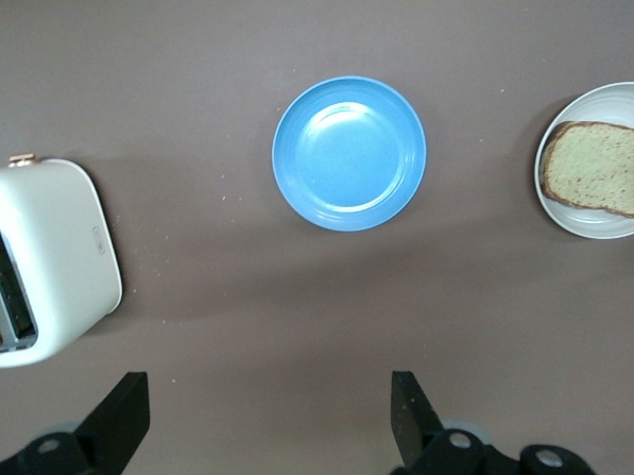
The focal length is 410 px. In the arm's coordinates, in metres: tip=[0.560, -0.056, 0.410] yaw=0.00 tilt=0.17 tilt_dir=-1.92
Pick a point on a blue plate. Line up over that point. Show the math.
Blue plate: pixel (349, 142)
Spot straight below the gripper: (306, 196)
Offset right in the picture ~ 0.057 m
Offset up in the picture ~ 0.071 m
Picture right, in the arm's axes = (cos(yaw), sin(yaw)) = (cos(0.00), sin(0.00)) = (1.000, 0.000)
Picture up, in the arm's axes = (-sin(yaw), cos(yaw)) = (0.000, 1.000)
Move = offset right * picture right + offset up * picture up = 0.057 * (1.000, 0.000) + 0.071 * (0.000, 1.000) = (0.057, 0.071) m
Goal = tip + move = (0.560, -0.056) + (0.057, 0.071) = (0.617, 0.015) m
Distance to move = sqrt(0.057**2 + 0.071**2) = 0.091 m
Already lined up (within 0.02 m)? 0.091 >= 0.02, so no
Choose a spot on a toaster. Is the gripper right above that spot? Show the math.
Toaster: pixel (31, 224)
Spot straight below the gripper: (306, 196)
Offset right in the picture ~ -0.292 m
Offset up in the picture ~ -0.001 m
Picture right, in the arm's axes = (cos(yaw), sin(yaw)) = (cos(0.00), sin(0.00)) = (1.000, 0.000)
Picture up, in the arm's axes = (-sin(yaw), cos(yaw)) = (0.000, 1.000)
Move = offset right * picture right + offset up * picture up = -0.292 * (1.000, 0.000) + (-0.001) * (0.000, 1.000) = (-0.292, -0.001) m
Goal = tip + move = (0.560, -0.056) + (-0.292, -0.001) = (0.268, -0.057) m
Distance to move = sqrt((-0.292)**2 + (-0.001)**2) = 0.292 m
Lined up (within 0.02 m)? 0.292 >= 0.02, so no
